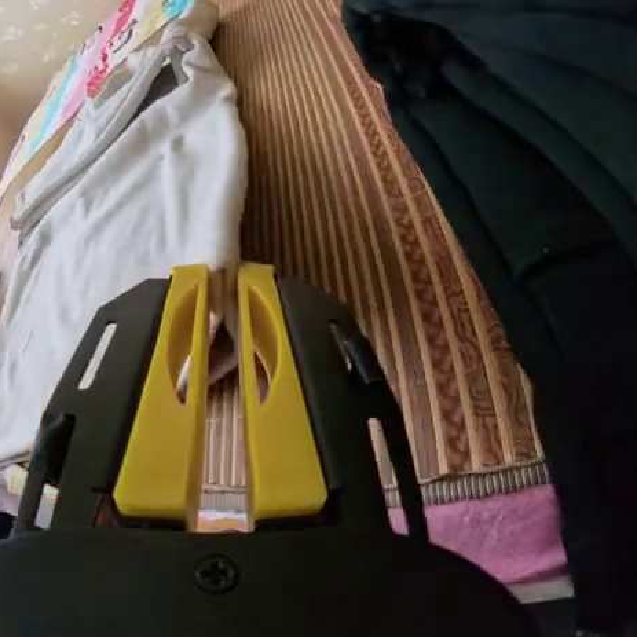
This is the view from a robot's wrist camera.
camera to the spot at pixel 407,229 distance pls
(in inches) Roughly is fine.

about 8 inches

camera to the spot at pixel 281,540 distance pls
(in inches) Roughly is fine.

about 2 inches

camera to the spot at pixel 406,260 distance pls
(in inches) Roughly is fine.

about 7 inches

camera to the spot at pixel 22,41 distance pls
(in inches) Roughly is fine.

about 40 inches

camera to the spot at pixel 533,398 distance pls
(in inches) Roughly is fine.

about 5 inches

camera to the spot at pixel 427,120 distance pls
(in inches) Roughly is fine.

about 7 inches

